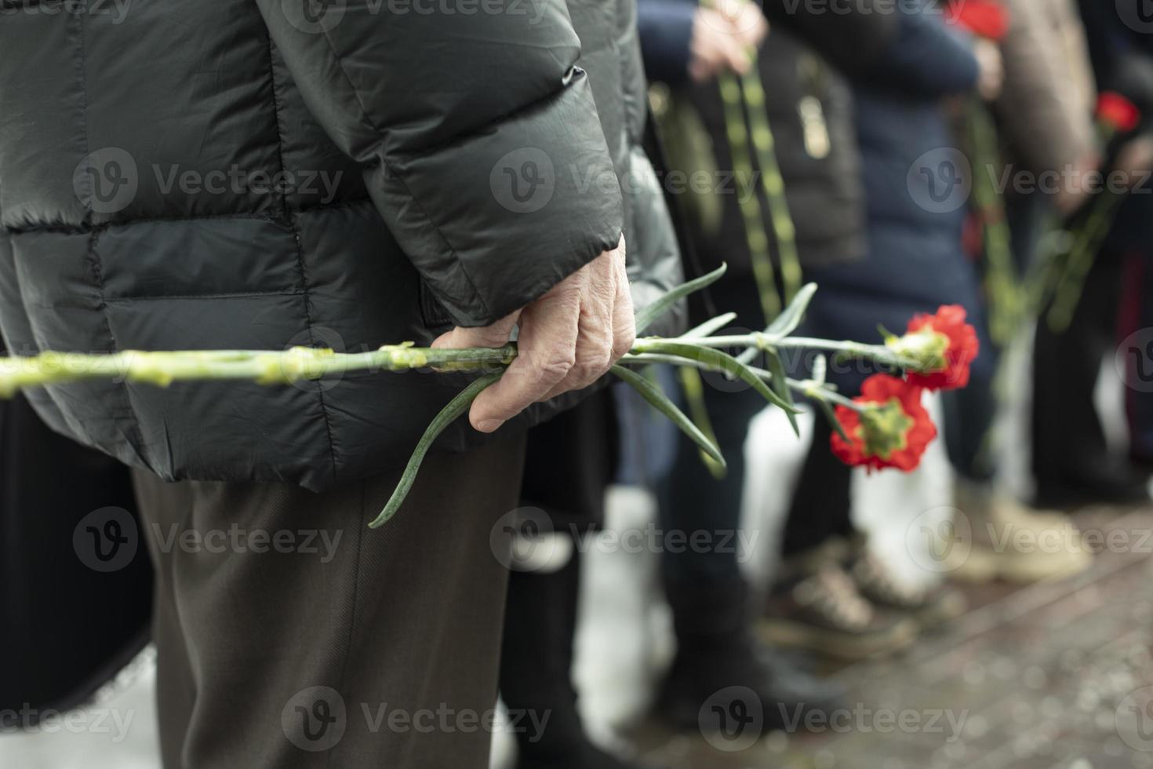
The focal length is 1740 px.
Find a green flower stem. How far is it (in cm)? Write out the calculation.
Location: (747, 194)
Opposite edges: (726, 71), (770, 318)
Apparent size = √((770 - 726)² + (318 - 71)²) = 251 px
Real size ≈ 32.6 cm
Distance from the camera = focal length · real size / apparent size = 1740 · 32.6 / 251 = 226.0 cm
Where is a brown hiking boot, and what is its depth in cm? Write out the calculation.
Location: (831, 611)
Opposite edges: (774, 588), (909, 643)
Apparent size = √((909 - 774)² + (643 - 588)²) = 146 px
Real size ≈ 23.2 cm
Distance from the camera = focal length · real size / apparent size = 1740 · 23.2 / 146 = 276.5 cm
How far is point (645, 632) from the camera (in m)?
2.553
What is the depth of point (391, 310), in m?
1.461
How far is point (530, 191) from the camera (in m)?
1.360
